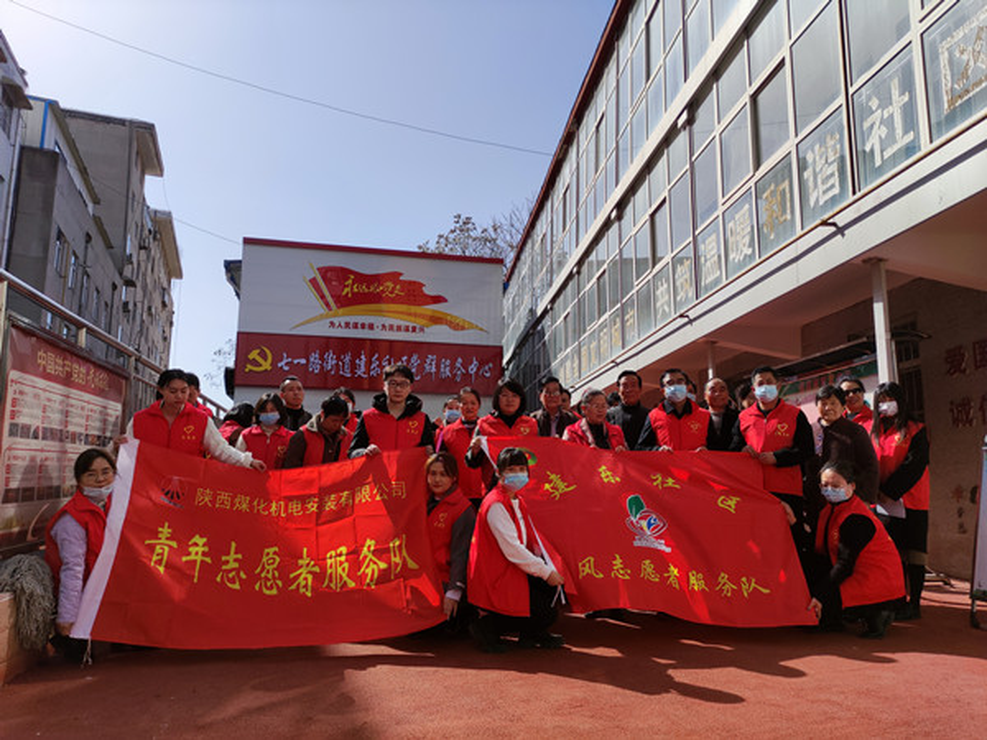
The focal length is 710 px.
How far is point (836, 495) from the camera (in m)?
4.152
